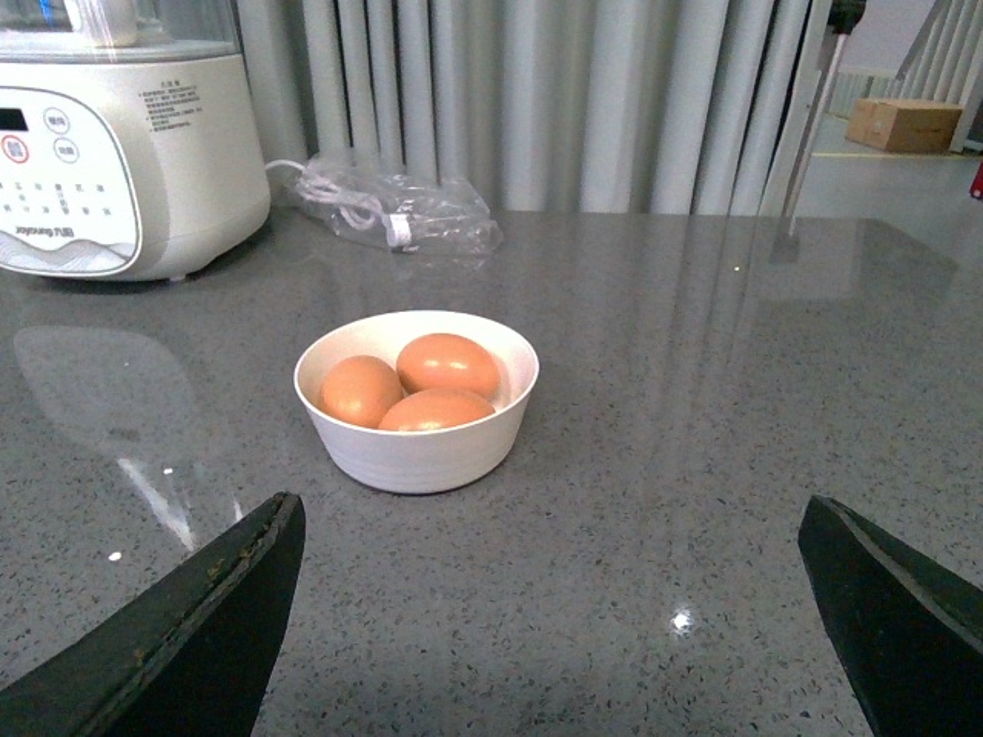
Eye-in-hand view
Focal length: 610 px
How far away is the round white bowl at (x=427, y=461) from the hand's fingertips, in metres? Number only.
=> 0.169
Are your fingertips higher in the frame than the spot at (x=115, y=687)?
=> yes
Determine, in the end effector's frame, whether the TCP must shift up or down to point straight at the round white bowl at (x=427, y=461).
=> down
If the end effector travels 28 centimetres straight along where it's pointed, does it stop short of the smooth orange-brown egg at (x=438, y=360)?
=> no
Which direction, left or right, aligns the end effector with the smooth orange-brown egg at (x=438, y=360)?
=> left
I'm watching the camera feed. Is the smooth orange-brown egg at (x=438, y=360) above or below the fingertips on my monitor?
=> above
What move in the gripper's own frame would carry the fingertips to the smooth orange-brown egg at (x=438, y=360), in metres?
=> left 0.037, down 0.084, forward 0.207
